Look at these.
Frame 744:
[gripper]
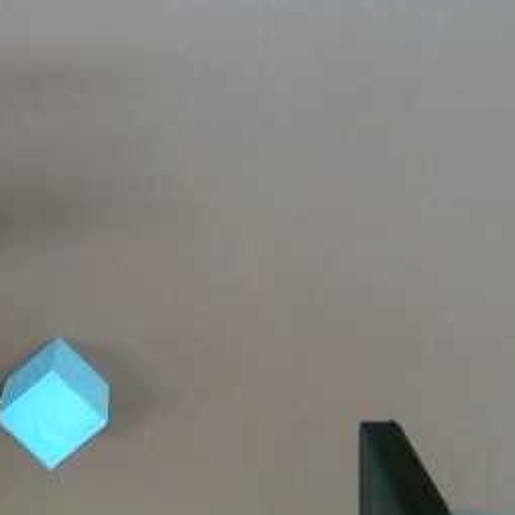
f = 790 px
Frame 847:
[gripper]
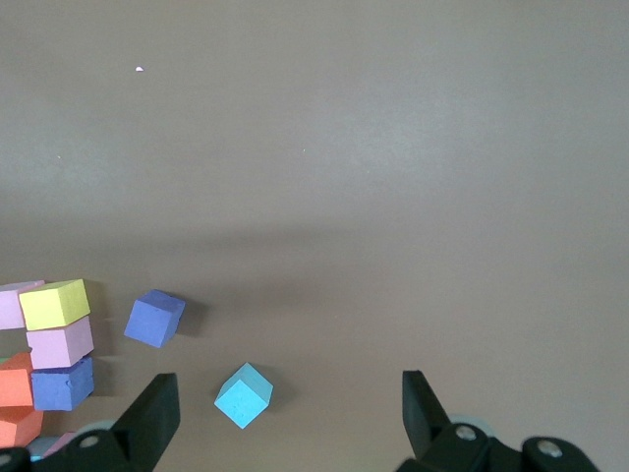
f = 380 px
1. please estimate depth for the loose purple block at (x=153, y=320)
0.561 meters
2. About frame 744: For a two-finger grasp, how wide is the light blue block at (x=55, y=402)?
0.080 meters
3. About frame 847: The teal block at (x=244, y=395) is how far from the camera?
0.577 meters
